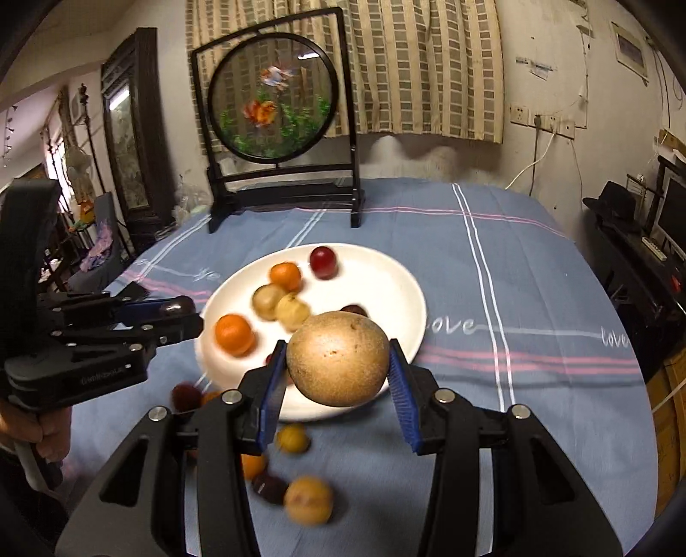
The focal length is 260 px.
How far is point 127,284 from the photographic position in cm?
40.5

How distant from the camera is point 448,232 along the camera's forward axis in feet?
1.38

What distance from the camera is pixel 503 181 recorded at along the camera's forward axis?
933 millimetres

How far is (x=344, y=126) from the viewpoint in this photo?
0.90 meters

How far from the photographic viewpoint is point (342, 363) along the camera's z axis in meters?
0.10

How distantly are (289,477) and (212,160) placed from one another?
0.63 meters

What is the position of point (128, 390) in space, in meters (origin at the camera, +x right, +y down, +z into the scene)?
(-0.265, 0.139, 0.231)

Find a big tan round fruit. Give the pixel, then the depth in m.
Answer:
(338,357), 0.097 m

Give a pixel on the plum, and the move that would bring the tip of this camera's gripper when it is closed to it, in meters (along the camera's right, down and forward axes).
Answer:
(177, 305), offset (-0.118, -0.018, 0.035)

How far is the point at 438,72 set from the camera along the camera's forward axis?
0.71 metres

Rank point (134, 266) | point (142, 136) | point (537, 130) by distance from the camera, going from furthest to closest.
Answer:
1. point (142, 136)
2. point (537, 130)
3. point (134, 266)

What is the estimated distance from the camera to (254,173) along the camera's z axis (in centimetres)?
54.2

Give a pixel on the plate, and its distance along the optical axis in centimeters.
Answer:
(385, 274), 32.9 centimeters

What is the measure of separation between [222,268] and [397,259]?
28.7 cm

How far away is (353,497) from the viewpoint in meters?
0.15

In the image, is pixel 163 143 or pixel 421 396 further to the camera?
pixel 163 143

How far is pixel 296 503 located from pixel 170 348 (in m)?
0.26

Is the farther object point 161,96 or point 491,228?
point 161,96

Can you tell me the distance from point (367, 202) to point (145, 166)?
1.45 m

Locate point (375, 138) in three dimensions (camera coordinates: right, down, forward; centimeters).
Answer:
(15.6, -60.9, 101.7)
